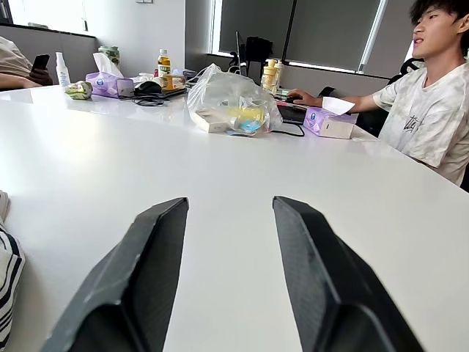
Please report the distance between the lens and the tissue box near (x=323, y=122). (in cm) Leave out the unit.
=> 65.7
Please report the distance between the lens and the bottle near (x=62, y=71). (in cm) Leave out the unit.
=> 77.8
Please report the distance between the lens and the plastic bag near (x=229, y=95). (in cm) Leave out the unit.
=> 58.4
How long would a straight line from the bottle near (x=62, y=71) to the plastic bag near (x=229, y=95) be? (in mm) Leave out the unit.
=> 643
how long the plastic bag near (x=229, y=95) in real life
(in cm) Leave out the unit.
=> 25.7
